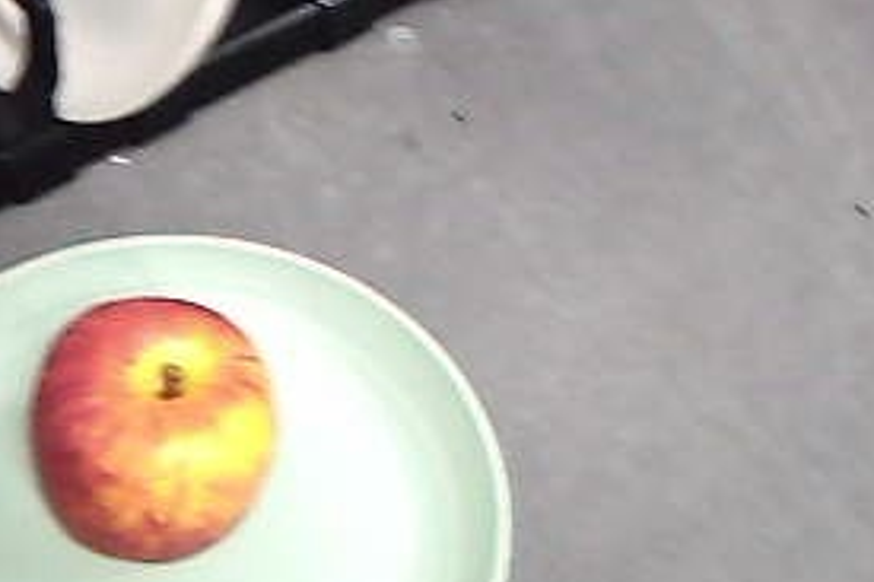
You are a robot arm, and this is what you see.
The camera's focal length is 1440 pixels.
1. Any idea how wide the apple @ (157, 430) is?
6.9 cm
